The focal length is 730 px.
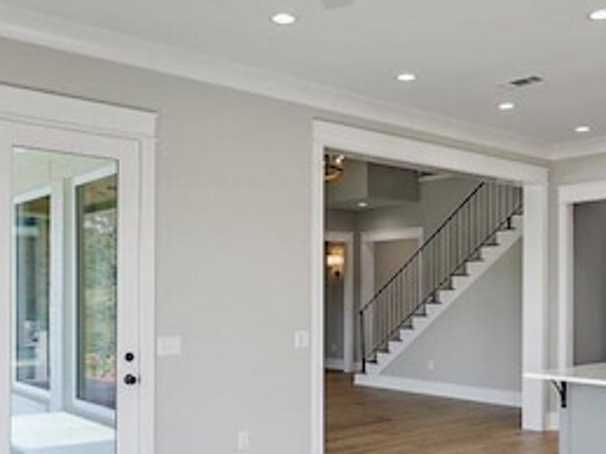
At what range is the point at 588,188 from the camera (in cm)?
741

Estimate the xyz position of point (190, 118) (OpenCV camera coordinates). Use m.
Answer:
(-0.74, -0.71, 5.06)

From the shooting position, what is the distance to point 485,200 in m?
10.7

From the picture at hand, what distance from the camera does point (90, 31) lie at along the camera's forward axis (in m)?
4.54

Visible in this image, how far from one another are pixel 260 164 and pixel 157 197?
0.88 meters

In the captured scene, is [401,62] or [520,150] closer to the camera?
[401,62]

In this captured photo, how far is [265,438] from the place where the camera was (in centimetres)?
526

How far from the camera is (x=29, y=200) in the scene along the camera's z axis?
4.39 meters

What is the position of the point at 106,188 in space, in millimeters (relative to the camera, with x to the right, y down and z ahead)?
(-1216, -224, 4674)

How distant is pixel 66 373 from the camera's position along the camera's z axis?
14.5 ft

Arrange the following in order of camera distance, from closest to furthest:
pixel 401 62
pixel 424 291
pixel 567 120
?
pixel 401 62, pixel 567 120, pixel 424 291

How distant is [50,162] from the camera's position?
4.49 meters

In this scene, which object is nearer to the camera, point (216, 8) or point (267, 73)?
point (216, 8)

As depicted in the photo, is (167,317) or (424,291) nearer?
(167,317)

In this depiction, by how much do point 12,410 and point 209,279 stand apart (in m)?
1.50

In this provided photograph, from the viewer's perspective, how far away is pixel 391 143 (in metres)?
6.21

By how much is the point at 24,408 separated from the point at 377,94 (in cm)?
346

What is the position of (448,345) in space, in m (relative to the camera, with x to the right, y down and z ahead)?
(2.08, 1.70, 10.19)

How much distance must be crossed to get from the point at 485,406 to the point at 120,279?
6.11 metres

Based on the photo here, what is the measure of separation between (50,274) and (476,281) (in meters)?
6.74

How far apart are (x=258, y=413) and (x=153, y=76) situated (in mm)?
2431

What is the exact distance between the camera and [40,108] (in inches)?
174

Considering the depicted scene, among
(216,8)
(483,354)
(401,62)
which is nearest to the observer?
(216,8)
